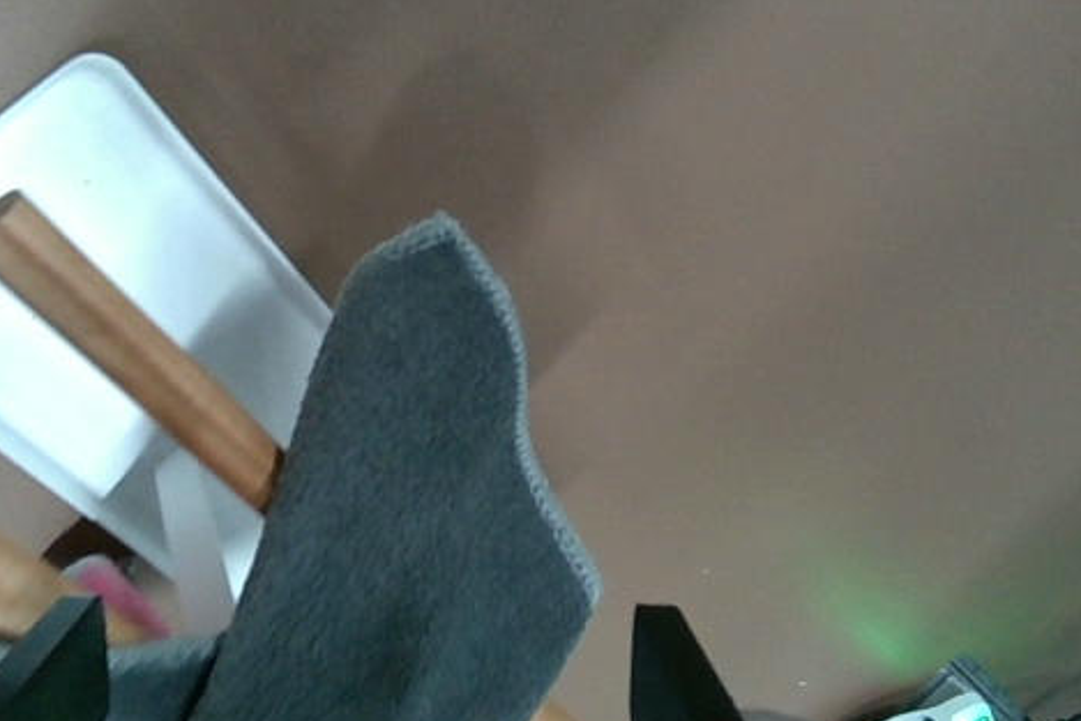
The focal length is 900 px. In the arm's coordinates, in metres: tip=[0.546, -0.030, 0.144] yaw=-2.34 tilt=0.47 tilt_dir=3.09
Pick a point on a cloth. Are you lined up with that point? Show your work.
Cloth: at (386, 542)
Spot straight below the gripper: (341, 575)
Offset right in the picture ~ 0.011 m
Offset up in the picture ~ 0.003 m
Picture right, in the arm's axes = (cos(yaw), sin(yaw)) = (cos(-2.34), sin(-2.34)) = (-0.696, -0.718)
Picture up, in the arm's axes = (-sin(yaw), cos(yaw)) = (0.718, -0.696)
Move = offset right * picture right + offset up * picture up = 0.011 * (-0.696, -0.718) + 0.003 * (0.718, -0.696) = (-0.006, -0.010) m
Target = tip + move = (0.546, -0.030) + (-0.006, -0.010) = (0.540, -0.040) m
Distance to move = sqrt((-0.006)**2 + (-0.010)**2) = 0.012 m
Lined up (within 0.02 m)? 0.012 < 0.02, so yes
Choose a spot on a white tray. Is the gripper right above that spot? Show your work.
White tray: at (88, 171)
Spot straight below the gripper: (341, 575)
Offset right in the picture ~ -0.041 m
Offset up in the picture ~ 0.059 m
Picture right, in the arm's axes = (cos(yaw), sin(yaw)) = (cos(-2.34), sin(-2.34)) = (-0.696, -0.718)
Picture up, in the arm's axes = (-sin(yaw), cos(yaw)) = (0.718, -0.696)
Move = offset right * picture right + offset up * picture up = -0.041 * (-0.696, -0.718) + 0.059 * (0.718, -0.696) = (0.071, -0.012) m
Target = tip + move = (0.546, -0.030) + (0.071, -0.012) = (0.617, -0.042) m
Distance to move = sqrt(0.071**2 + (-0.012)**2) = 0.072 m
Lined up (within 0.02 m)? 0.072 >= 0.02, so no
